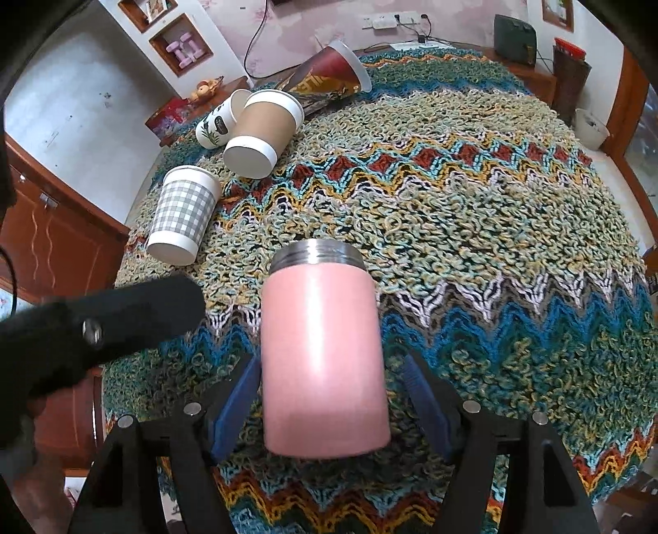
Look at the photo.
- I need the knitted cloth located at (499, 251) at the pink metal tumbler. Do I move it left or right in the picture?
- left
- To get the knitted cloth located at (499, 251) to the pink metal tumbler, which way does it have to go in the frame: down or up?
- down
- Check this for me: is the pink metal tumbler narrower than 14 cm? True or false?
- true
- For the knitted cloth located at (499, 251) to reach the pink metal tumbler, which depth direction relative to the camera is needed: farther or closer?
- closer
